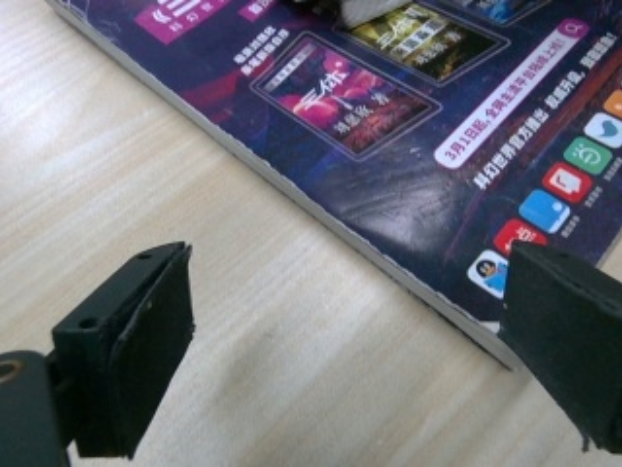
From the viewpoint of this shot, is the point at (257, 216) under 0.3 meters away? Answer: yes
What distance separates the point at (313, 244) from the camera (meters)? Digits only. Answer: 0.140
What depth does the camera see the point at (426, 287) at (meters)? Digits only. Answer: 0.119
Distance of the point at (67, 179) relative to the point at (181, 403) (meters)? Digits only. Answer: 0.096
